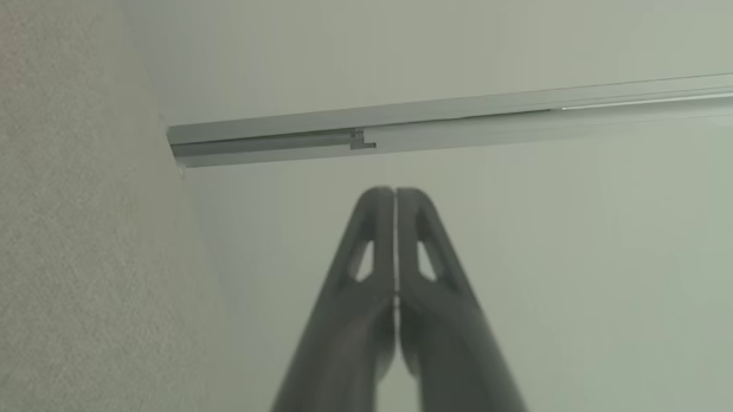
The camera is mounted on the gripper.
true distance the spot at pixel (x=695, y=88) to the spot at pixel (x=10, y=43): 28.7 inches.
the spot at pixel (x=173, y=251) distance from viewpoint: 16.5 inches.
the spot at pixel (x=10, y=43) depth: 9.9 inches.
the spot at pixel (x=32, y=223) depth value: 10.0 inches.
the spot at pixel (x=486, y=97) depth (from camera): 27.9 inches.
